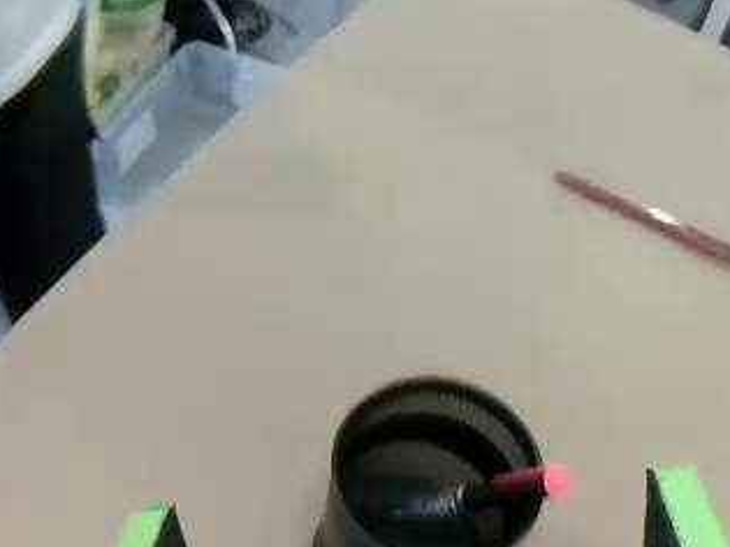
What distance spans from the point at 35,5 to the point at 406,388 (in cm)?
44.8

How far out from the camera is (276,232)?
51.1 centimetres

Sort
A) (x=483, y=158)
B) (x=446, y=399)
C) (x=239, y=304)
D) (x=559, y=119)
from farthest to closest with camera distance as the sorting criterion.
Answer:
(x=559, y=119) > (x=483, y=158) > (x=239, y=304) > (x=446, y=399)

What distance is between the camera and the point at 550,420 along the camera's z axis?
449 mm

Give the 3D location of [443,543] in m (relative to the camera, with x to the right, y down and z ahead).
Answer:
(0.031, 0.108, 0.326)

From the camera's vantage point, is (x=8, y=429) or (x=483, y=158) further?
(x=483, y=158)

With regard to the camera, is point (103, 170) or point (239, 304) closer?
point (239, 304)

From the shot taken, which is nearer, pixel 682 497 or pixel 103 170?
pixel 682 497

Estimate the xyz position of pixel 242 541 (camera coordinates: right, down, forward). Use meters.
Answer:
(-0.060, 0.128, 0.388)

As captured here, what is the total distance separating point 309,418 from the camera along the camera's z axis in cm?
43.4

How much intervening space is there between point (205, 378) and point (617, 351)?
0.24m

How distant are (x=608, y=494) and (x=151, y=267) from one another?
287mm

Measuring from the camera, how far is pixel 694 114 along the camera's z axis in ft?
2.11

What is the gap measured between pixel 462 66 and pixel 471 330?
0.814 feet

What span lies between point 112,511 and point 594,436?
257mm

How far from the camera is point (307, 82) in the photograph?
0.60 metres

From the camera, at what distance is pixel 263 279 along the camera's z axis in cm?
48.8

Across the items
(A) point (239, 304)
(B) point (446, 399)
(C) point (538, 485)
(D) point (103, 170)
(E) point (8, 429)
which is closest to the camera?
(C) point (538, 485)

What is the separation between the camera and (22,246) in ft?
2.67

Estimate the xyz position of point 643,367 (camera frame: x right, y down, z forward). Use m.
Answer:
(0.164, 0.056, 0.479)

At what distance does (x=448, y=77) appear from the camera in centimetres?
62.6

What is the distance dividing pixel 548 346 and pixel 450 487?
16.3 centimetres

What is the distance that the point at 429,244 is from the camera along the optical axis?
51.9 centimetres
